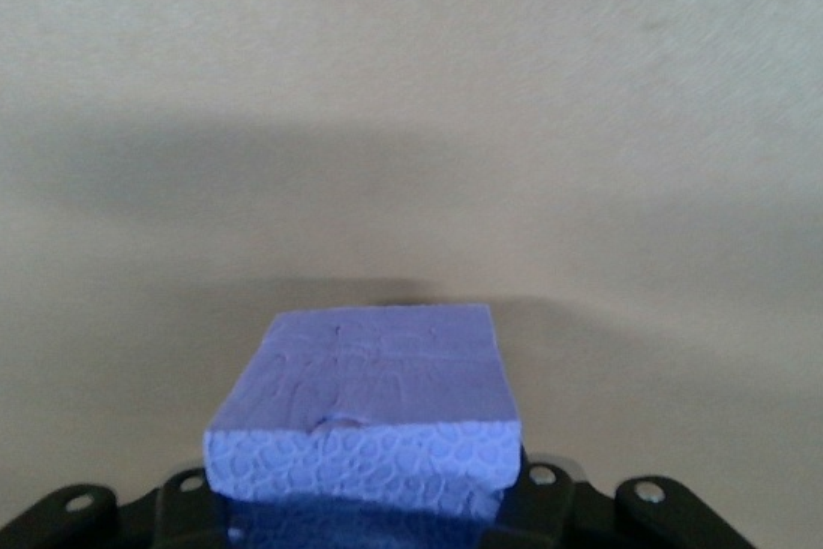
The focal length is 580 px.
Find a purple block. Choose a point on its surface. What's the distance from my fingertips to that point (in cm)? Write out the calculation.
Where the fingertips would meet: pixel (383, 419), depth: about 16.4 cm
Purple block: pixel (383, 407), depth: about 11.1 cm
Ahead = object depth - fingertip depth = 11.1 - 16.4 = -5.3 cm
Right of the fingertips: about 0.3 cm
Down from the fingertips: about -2.2 cm
Distance = sqrt(ahead^2 + right^2 + down^2) = sqrt((-5.3)^2 + 0.3^2 + (-2.2)^2) = 5.7 cm
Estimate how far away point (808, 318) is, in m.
0.19
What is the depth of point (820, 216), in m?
0.18
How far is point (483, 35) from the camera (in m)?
0.18
